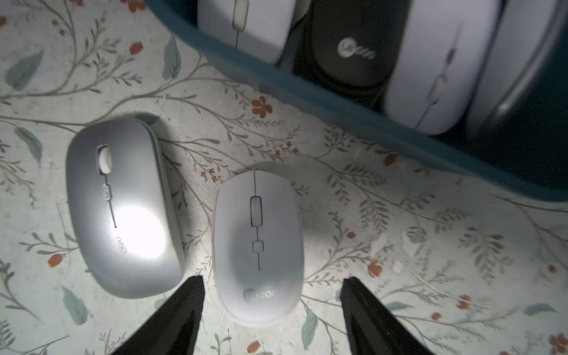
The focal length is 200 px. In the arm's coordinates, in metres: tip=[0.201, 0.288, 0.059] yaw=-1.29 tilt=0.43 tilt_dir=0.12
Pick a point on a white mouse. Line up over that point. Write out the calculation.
White mouse: at (257, 224)
Spot straight below the gripper: (274, 263)
Offset right in the picture ≈ -0.010 m
Offset up in the picture ≈ 0.020 m
Picture right, in the arm's axes = (cos(yaw), sin(yaw)) = (cos(-1.29), sin(-1.29)) = (0.277, -0.961)
Picture up, in the arm's axes = (-sin(yaw), cos(yaw)) = (0.961, 0.277)
Move = offset right * picture right + offset up * picture up = -0.010 * (0.277, -0.961) + 0.020 * (0.961, 0.277) = (0.016, 0.015) m
Target = tip + move = (0.201, 0.288) + (0.016, 0.015) = (0.217, 0.303) m
Length of the move = sqrt(0.016^2 + 0.015^2) = 0.022 m
Lined up already (within 0.02 m)? 0.022 >= 0.02, so no
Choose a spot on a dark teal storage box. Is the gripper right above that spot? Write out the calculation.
Dark teal storage box: at (442, 154)
Spot straight below the gripper: (274, 263)
Offset right in the picture ≈ 0.067 m
Offset up in the picture ≈ 0.059 m
Picture right, in the arm's axes = (cos(yaw), sin(yaw)) = (cos(-1.29), sin(-1.29)) = (0.277, -0.961)
Picture up, in the arm's axes = (-sin(yaw), cos(yaw)) = (0.961, 0.277)
Move = offset right * picture right + offset up * picture up = 0.067 * (0.277, -0.961) + 0.059 * (0.961, 0.277) = (0.075, -0.048) m
Target = tip + move = (0.201, 0.288) + (0.075, -0.048) = (0.276, 0.240) m
Length of the move = sqrt(0.075^2 + (-0.048)^2) = 0.089 m
Lined up (within 0.02 m)? 0.089 >= 0.02, so no
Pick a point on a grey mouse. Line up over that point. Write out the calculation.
Grey mouse: at (121, 207)
Spot straight below the gripper: (274, 263)
Offset right in the picture ≈ -0.089 m
Offset up in the picture ≈ 0.031 m
Picture right, in the arm's axes = (cos(yaw), sin(yaw)) = (cos(-1.29), sin(-1.29)) = (0.277, -0.961)
Picture up, in the arm's axes = (-sin(yaw), cos(yaw)) = (0.961, 0.277)
Move = offset right * picture right + offset up * picture up = -0.089 * (0.277, -0.961) + 0.031 * (0.961, 0.277) = (0.005, 0.094) m
Target = tip + move = (0.201, 0.288) + (0.005, 0.094) = (0.206, 0.382) m
Length of the move = sqrt(0.005^2 + 0.094^2) = 0.094 m
Lined up already (within 0.02 m)? 0.094 >= 0.02, so no
